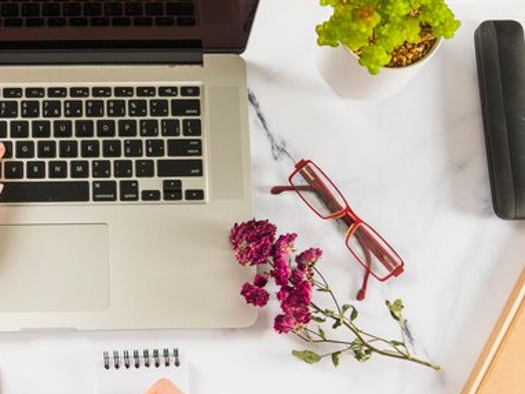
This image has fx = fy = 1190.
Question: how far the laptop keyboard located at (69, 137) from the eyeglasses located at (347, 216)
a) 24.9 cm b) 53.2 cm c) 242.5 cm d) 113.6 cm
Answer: a

